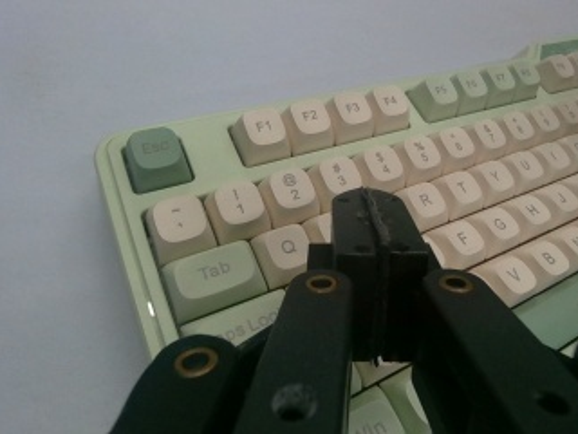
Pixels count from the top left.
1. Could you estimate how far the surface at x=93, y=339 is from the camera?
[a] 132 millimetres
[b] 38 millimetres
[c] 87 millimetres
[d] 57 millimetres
a
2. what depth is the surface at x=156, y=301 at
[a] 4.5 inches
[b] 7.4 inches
a
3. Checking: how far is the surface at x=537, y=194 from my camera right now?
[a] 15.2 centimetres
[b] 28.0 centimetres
a
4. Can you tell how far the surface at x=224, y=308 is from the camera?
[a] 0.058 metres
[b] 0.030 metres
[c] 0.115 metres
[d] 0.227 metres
c
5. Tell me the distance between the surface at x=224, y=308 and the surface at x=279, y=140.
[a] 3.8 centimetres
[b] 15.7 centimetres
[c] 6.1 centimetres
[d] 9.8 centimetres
c
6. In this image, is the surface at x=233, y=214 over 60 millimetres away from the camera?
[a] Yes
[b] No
a
